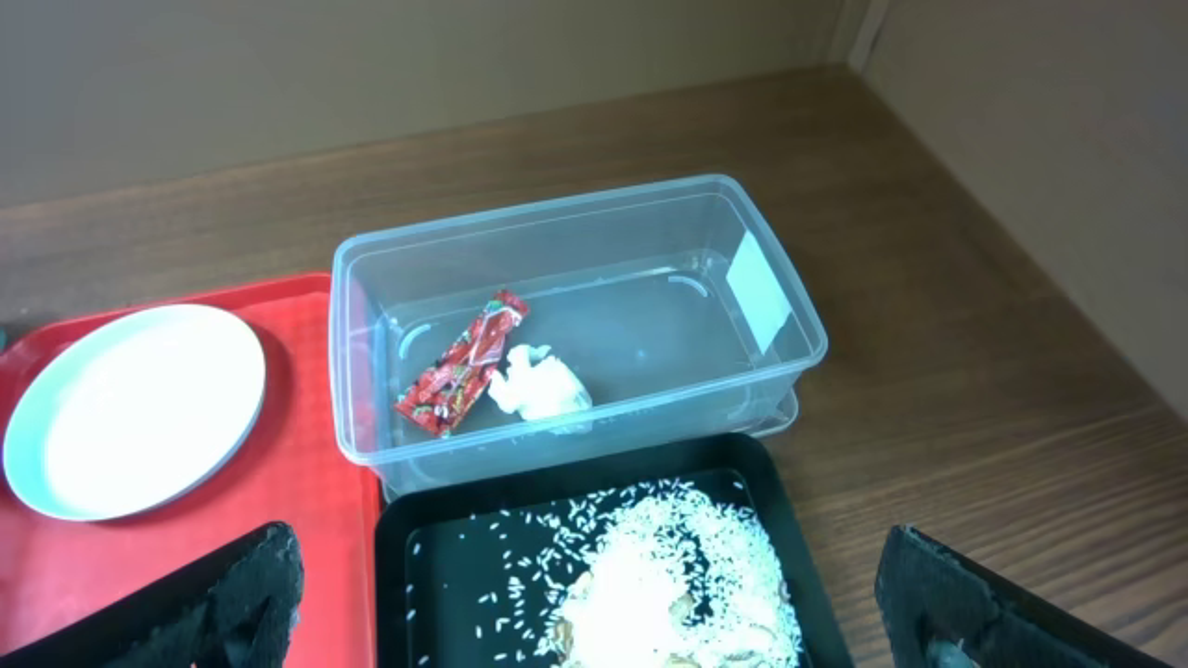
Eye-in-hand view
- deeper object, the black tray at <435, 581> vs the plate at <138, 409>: the plate
